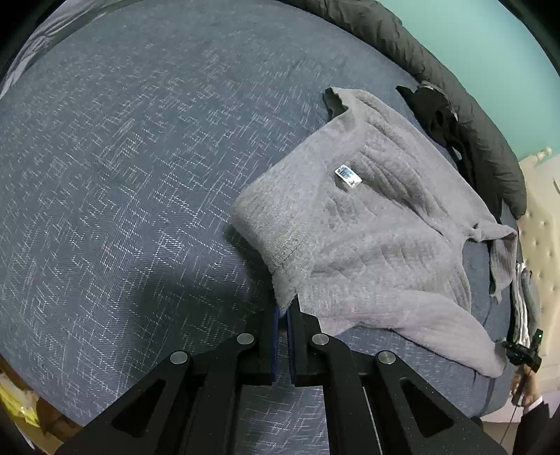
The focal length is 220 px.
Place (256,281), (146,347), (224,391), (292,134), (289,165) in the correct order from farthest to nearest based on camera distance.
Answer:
(292,134) → (289,165) → (256,281) → (146,347) → (224,391)

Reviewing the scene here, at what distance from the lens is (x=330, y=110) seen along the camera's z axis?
0.814ft

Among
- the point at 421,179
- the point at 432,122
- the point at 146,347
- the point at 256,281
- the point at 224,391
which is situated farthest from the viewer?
the point at 432,122

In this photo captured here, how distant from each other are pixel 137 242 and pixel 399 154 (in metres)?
0.299

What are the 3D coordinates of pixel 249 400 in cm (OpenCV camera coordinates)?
(-2.3, 11.6, 12.2)

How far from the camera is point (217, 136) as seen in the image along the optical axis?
0.560ft

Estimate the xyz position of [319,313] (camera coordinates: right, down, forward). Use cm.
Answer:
(2.9, 5.6, 15.2)

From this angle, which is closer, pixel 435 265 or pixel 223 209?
pixel 223 209

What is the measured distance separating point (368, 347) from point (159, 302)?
17.5 centimetres

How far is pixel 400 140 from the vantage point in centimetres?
24.9

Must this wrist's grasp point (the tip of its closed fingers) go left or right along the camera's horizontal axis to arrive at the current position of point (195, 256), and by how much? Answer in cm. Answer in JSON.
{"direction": "left", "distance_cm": 5.8}

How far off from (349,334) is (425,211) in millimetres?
197

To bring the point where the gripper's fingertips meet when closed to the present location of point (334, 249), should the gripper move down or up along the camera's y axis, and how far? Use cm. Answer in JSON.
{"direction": "up", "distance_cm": 2.6}

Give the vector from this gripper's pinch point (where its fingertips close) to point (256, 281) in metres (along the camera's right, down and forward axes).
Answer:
(-0.017, -0.004, 0.020)

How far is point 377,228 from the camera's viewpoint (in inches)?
7.98

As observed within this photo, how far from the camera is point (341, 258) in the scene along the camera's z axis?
174 mm

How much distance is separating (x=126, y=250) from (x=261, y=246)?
0.094 meters

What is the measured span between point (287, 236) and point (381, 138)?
200 mm

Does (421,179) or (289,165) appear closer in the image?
(289,165)

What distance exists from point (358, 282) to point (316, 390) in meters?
0.099

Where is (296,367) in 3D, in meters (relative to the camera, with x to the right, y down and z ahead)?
(0.005, 0.044, 0.065)

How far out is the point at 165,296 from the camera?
0.397 ft

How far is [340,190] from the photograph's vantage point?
0.203 meters

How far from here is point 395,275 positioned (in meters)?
0.194

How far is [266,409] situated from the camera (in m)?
0.123

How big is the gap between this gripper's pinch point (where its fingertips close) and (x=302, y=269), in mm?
22

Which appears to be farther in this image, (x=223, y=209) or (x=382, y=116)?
(x=382, y=116)
